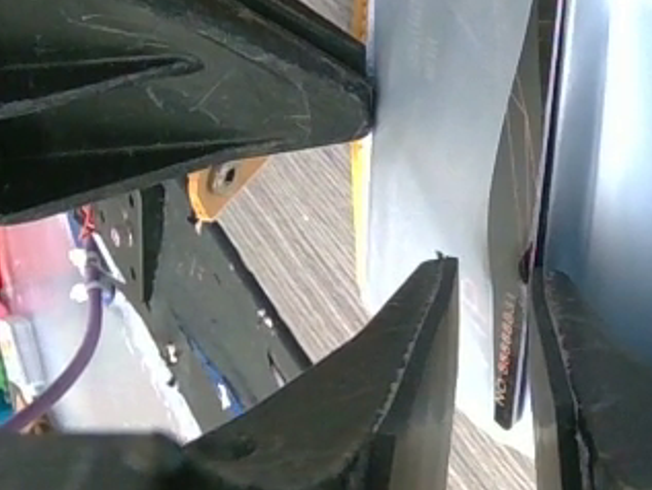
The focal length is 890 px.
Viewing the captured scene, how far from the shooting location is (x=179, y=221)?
1.174ft

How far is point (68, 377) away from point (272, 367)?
0.481ft

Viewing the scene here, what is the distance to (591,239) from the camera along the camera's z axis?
12.8 cm

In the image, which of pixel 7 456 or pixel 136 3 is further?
pixel 136 3

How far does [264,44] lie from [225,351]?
0.660 feet

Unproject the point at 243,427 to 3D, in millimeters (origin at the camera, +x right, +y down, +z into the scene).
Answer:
(-7, 17, 86)

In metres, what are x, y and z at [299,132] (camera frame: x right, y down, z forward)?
(-0.005, -0.022, 0.177)

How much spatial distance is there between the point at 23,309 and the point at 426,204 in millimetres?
675

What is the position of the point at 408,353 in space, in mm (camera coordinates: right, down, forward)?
(10, 12, 102)

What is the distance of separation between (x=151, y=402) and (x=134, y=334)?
3.4 cm

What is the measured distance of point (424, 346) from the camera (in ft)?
0.355

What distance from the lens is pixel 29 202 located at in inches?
7.06

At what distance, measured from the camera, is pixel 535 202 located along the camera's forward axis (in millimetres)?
133

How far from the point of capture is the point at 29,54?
16.4 cm

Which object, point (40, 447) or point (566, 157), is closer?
point (40, 447)

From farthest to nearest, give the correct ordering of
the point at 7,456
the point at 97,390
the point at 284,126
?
the point at 97,390 → the point at 284,126 → the point at 7,456

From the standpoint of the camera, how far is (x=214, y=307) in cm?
34.7

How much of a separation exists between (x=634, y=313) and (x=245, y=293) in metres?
0.204

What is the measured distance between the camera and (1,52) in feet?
0.537

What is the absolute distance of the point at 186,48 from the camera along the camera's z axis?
162mm

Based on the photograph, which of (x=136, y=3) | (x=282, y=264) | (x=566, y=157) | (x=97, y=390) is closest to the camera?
(x=566, y=157)

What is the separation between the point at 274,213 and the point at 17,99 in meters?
0.118

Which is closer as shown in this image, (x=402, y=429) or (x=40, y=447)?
(x=40, y=447)
